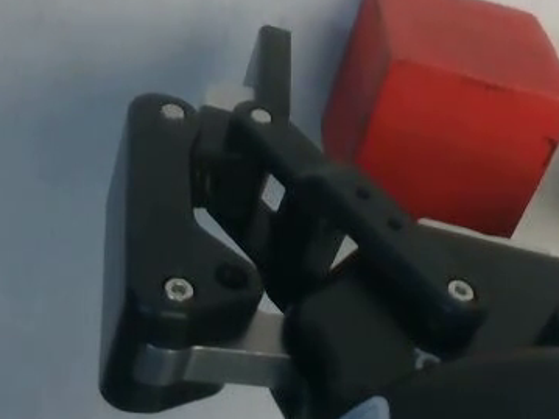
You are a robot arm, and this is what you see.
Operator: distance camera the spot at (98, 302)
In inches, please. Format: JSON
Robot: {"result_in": 12.8}
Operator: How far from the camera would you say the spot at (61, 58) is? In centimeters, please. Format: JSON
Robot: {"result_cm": 27.0}
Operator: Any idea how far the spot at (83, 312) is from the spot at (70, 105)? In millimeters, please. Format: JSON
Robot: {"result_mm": 81}
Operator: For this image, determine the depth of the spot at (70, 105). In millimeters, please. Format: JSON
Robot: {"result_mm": 279}
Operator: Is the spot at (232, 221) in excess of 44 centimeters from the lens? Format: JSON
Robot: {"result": false}
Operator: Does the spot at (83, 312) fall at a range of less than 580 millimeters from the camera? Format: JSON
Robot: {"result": true}
